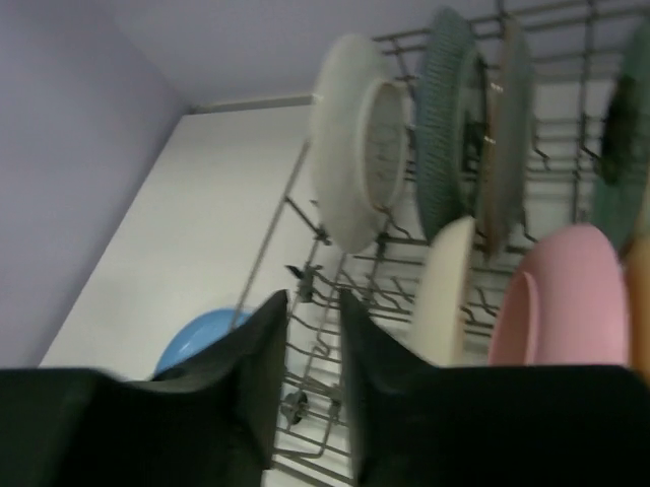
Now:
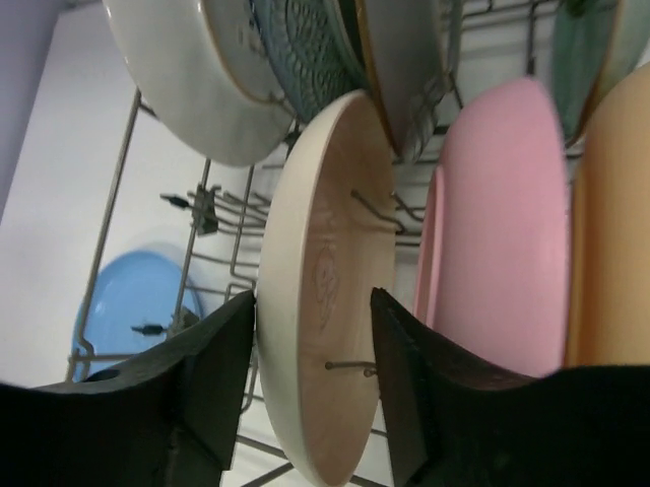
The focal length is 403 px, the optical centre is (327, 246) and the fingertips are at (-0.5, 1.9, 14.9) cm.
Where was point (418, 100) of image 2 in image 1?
[503, 228]
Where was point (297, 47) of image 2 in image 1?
[432, 184]
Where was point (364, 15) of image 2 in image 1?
[491, 171]
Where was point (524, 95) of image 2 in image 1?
[590, 236]
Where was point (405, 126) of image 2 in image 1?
[494, 243]
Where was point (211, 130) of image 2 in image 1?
[345, 225]
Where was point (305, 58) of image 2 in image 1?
[436, 191]
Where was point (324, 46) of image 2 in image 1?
[446, 184]
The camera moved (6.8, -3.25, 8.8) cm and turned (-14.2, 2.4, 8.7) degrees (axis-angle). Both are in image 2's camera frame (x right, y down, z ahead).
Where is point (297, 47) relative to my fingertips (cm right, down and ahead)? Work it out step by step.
Match in image 1: (432, 184)
Lens distortion: small
Corrected for the turn = (432, 184) rotated by (14.2, -2.4, -8.7) degrees = (402, 61)
Parallax in x = 402 - 297 = 105 px
Pixels from centre = 402 - 327 = 75 px
Depth = (focal length * move right - pixels from centre * move ahead) / parallax = (403 * 6.8 - 75 * 8.8) / 105 = (2740.4 - 660) / 105 = 2080.4 / 105 = 19.8 cm
Right of the camera = (x - centre x) * depth / focal length = (297 - 327) * 19.8 / 403 = -1.5 cm
Down from the camera = (y - centre y) * depth / focal length = (47 - 246) * 19.8 / 403 = -9.8 cm
Offset = (right, down, depth) - fingertips = (-1.5, -9.8, 19.8) - (-0.5, 1.9, 14.9) = (-1.0, -11.7, 4.9) cm
Between the fingers? no
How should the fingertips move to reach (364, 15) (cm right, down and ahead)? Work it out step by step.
Match in image 1: (491, 171)
Lens distortion: small
Corrected for the turn = (491, 171) rotated by (14.2, -2.4, -8.7) degrees = (463, 37)
Parallax in x = 463 - 364 = 99 px
Pixels from centre = 463 - 327 = 136 px
Depth = (focal length * move right - pixels from centre * move ahead) / parallax = (403 * 6.8 - 136 * 8.8) / 99 = (2740.4 - 1196.8) / 99 = 1543.6 / 99 = 15.6 cm
Right of the camera = (x - centre x) * depth / focal length = (364 - 327) * 15.6 / 403 = 1.4 cm
Down from the camera = (y - centre y) * depth / focal length = (15 - 246) * 15.6 / 403 = -8.9 cm
Offset = (right, down, depth) - fingertips = (1.4, -8.9, 15.6) - (-0.5, 1.9, 14.9) = (1.9, -10.8, 0.7) cm
Between the fingers? no
